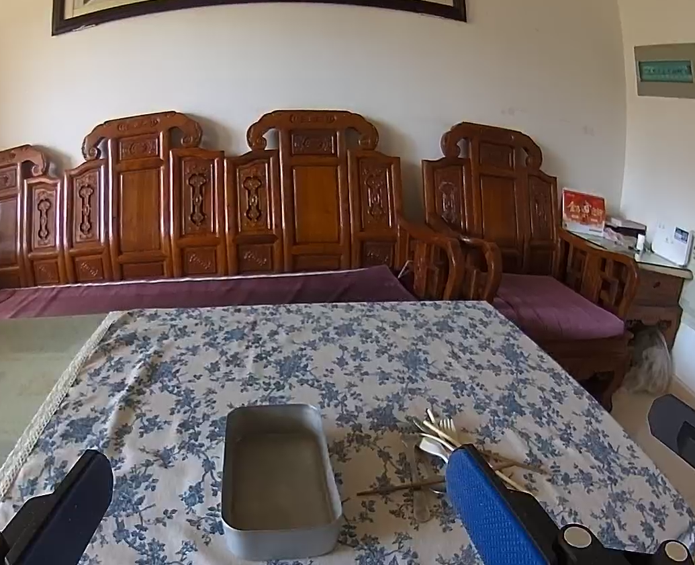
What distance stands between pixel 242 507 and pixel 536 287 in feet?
4.823

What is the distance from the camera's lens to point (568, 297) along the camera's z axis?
1.483 metres

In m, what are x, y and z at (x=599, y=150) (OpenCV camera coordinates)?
(1.366, -0.732, 1.838)

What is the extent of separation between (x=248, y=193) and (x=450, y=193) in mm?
841

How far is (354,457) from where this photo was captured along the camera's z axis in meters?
0.512

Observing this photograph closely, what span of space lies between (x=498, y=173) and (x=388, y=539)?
5.504 ft

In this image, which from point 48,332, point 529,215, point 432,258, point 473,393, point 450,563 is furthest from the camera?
point 529,215

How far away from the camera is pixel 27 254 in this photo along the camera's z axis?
55.51 inches

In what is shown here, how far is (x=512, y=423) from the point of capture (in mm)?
596

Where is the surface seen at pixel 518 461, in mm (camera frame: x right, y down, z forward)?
(253, 241, 512)

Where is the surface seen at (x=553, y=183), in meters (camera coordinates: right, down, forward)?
(1.005, -0.494, 1.787)

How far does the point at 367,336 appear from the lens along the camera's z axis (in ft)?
2.829

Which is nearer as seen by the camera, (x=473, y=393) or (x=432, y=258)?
(x=473, y=393)

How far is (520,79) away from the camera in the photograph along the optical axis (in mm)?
1688

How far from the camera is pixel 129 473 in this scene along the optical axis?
43.1 centimetres

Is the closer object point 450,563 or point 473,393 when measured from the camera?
point 450,563

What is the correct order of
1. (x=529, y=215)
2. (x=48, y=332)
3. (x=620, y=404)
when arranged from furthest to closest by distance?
(x=529, y=215)
(x=620, y=404)
(x=48, y=332)

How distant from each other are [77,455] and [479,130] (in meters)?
1.823

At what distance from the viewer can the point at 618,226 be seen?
5.807 feet

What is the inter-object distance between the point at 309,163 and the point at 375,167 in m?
0.266

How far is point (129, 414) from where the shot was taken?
54.6 cm

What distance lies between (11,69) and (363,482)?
2.129 metres

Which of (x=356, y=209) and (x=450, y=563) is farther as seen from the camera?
(x=356, y=209)
